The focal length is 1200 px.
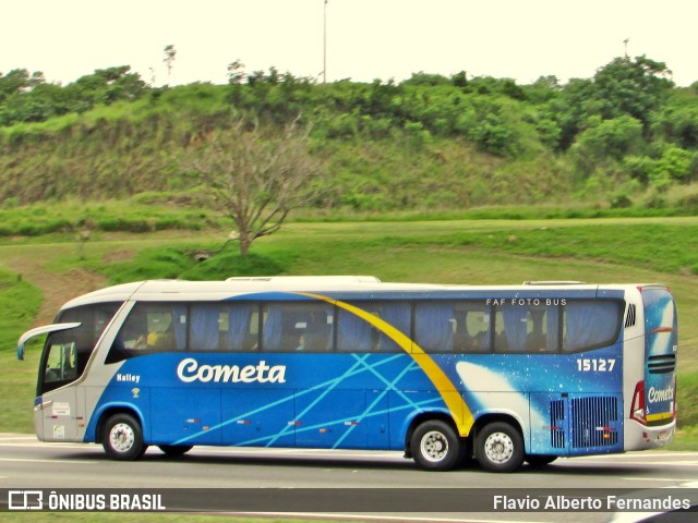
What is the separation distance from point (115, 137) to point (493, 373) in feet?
203

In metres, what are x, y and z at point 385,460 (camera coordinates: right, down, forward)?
(0.63, 3.45, 20.73)

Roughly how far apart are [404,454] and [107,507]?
314 inches

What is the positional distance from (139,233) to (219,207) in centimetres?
740

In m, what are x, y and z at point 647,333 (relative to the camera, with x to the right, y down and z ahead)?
(4.40, 1.07, 17.67)

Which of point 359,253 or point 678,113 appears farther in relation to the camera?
point 678,113

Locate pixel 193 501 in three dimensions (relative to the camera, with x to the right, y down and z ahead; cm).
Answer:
(-191, 296, 1475)

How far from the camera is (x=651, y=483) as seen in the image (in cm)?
1631

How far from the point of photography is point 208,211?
2319 inches

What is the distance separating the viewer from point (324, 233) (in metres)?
52.3

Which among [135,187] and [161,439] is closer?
[161,439]

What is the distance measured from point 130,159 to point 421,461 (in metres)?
58.7

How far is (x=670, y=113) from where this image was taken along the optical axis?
79938 mm

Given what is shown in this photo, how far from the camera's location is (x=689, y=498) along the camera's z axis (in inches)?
536

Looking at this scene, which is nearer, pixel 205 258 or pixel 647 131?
pixel 205 258

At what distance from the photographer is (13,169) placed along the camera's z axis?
75625 millimetres

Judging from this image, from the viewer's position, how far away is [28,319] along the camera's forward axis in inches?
1674

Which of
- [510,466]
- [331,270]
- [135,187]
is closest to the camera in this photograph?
[510,466]

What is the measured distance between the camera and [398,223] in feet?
180

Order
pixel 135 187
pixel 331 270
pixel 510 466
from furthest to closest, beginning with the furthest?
1. pixel 135 187
2. pixel 331 270
3. pixel 510 466

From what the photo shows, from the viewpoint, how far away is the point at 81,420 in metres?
20.8

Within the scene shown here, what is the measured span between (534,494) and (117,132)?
6534cm

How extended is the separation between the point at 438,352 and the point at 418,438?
139 centimetres
